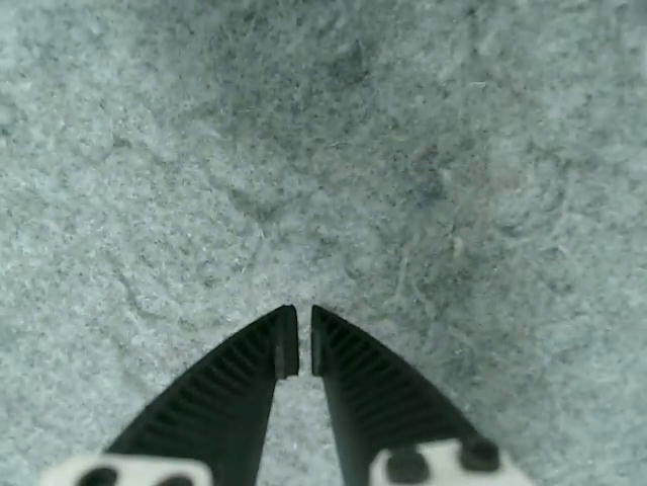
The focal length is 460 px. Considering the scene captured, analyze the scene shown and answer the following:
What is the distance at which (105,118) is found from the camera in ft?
0.491

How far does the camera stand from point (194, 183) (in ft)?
0.522

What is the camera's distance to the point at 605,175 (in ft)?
0.527

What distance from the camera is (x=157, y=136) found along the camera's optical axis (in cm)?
15.2

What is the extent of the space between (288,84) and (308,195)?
3.8cm

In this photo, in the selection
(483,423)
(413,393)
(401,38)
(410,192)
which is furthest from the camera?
(483,423)

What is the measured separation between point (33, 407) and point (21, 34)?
5.98 inches

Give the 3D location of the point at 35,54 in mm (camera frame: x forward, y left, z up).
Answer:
(141, 89, 59)

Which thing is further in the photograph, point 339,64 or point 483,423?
point 483,423

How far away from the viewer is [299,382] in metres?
0.197

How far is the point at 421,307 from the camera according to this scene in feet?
0.597

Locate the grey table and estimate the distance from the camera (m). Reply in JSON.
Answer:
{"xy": [425, 152], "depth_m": 0.156}

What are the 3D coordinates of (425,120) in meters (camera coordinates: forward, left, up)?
(0.152, -0.034, 0.041)

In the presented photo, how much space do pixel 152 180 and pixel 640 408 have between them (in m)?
0.231

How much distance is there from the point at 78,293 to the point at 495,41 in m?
0.172

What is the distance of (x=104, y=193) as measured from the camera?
16.0cm

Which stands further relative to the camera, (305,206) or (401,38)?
(305,206)

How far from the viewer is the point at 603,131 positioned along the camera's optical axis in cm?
15.4
